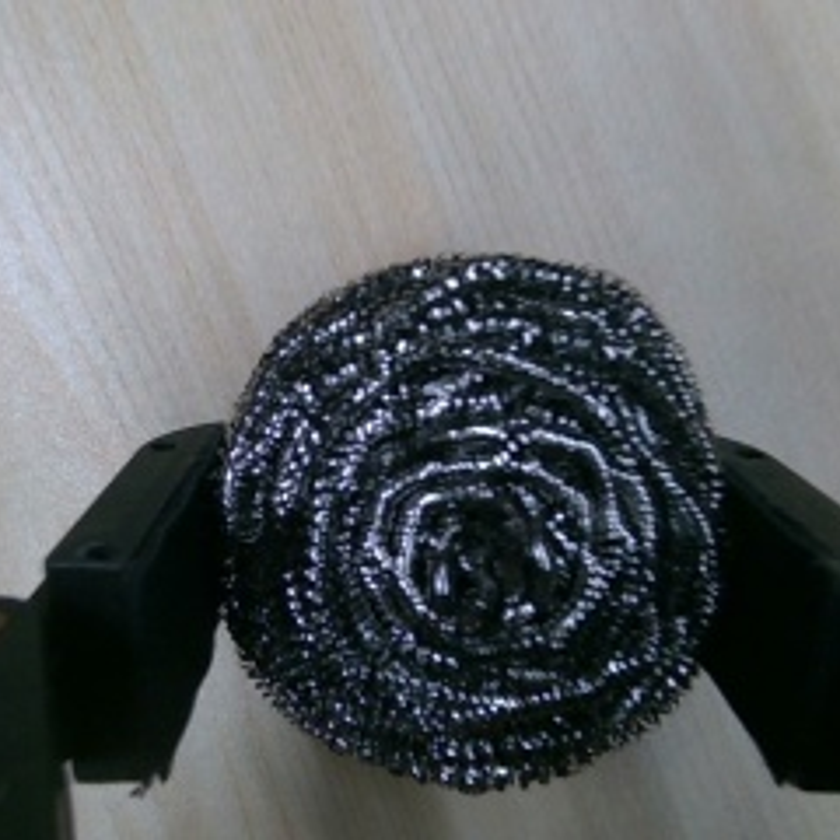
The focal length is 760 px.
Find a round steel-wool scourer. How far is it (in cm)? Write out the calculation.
Position in the image: (470, 481)
Edges: (472, 257), (472, 789)
Apparent size = 789 - 257 = 532 px
Real size ≈ 5.1 cm
Depth = focal length × real size / apparent size = 760 × 5.1 / 532 = 7.3 cm
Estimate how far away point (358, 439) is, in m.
0.071
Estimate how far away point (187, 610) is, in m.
0.076
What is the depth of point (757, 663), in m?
0.074
